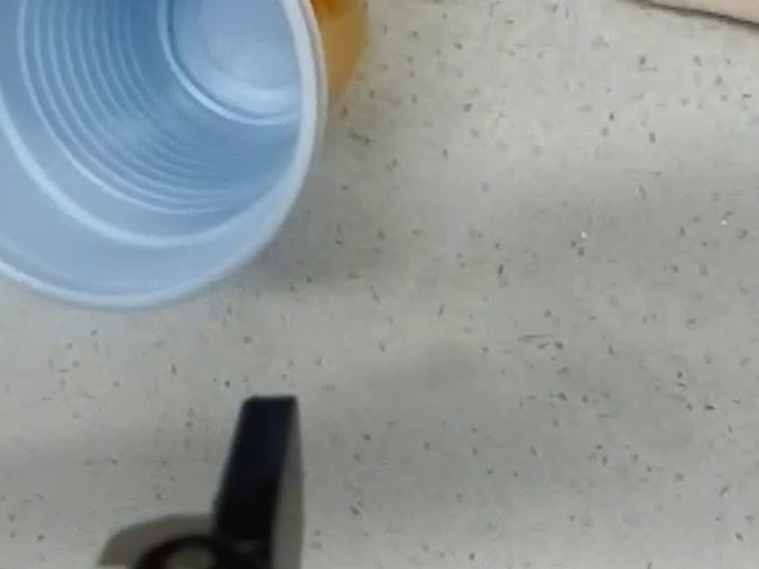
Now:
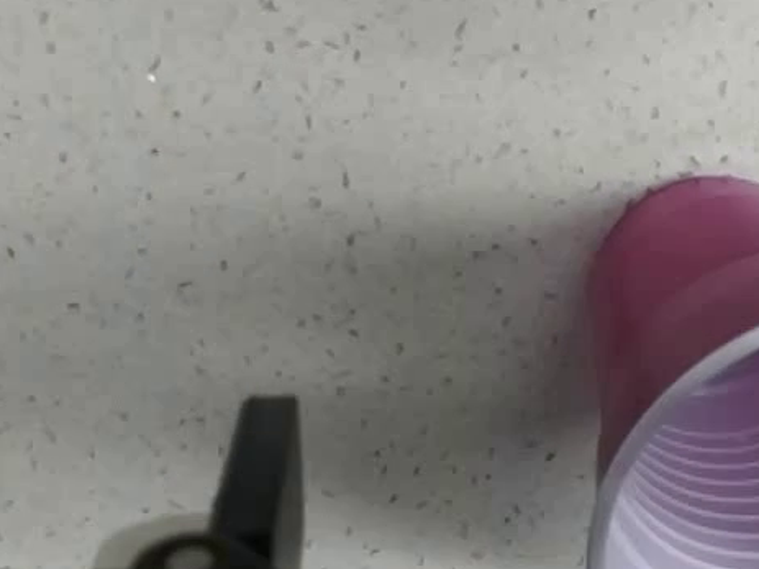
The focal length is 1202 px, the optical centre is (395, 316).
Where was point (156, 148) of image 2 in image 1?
out of view
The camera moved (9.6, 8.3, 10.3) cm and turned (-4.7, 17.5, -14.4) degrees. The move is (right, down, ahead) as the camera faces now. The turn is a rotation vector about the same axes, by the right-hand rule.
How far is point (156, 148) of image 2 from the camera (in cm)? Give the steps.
Match in image 1: out of view, so can't triangulate
Depth ≈ 29.4 cm
